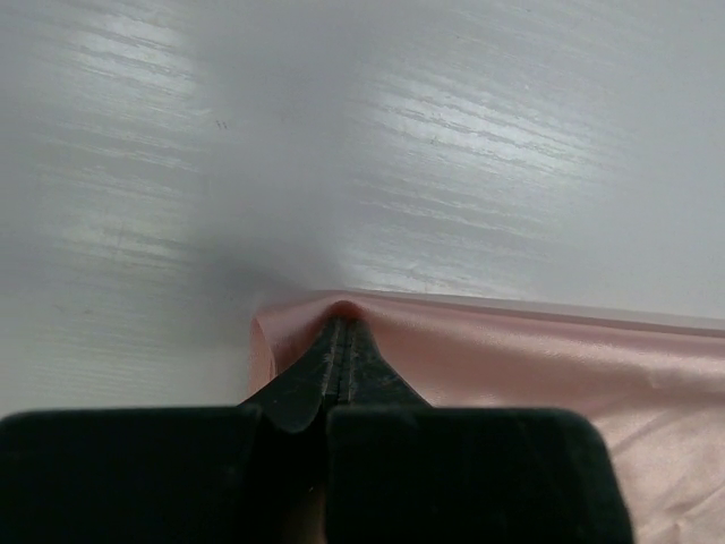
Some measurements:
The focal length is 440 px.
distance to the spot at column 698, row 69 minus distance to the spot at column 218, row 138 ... 0.02 meters
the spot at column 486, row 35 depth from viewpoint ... 0.12 meters
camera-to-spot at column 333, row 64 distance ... 0.12 meters
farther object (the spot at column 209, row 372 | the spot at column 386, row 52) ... the spot at column 209, row 372
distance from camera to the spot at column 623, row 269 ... 0.17 meters
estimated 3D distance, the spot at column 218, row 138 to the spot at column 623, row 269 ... 0.15 meters
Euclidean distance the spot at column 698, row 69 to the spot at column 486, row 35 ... 0.08 meters
